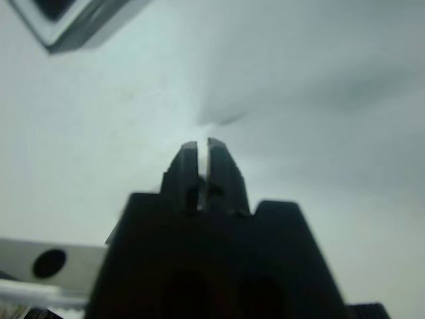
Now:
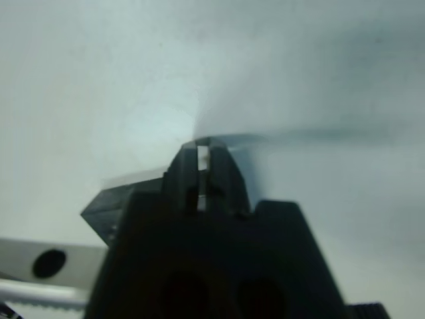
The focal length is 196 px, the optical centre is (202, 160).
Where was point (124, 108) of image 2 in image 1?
[110, 157]
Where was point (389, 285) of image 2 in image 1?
[402, 245]
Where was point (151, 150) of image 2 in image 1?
[140, 180]
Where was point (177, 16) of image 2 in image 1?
[115, 88]
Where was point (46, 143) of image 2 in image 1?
[73, 195]
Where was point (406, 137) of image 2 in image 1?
[324, 112]
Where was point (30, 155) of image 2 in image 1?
[67, 206]
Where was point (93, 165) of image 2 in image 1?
[109, 202]
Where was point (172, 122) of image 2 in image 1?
[145, 156]
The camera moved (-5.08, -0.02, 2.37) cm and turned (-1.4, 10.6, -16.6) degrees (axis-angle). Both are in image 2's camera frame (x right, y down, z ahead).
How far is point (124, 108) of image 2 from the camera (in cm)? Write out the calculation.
Same point in image 1: (110, 157)
Lens distortion: small
Corrected for the turn = (110, 157) rotated by (1.4, -10.6, 16.6) degrees = (67, 117)
Shift in x = 67 − 124 = -57 px
Pixels from centre = 67 − 202 = -135 px
Depth = (focal length × move right − pixels from centre × move ahead) / shift = (196 × (-5.08) − (-135) × 2.37) / (-57) = (-995.68 − (-319.95)) / (-57) = -675.73 / (-57) = 11.9 cm
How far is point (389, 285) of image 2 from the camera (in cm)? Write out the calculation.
Same point in image 1: (402, 245)
Lens distortion: too large to triangulate
Depth by eye ≈ 15.5 cm
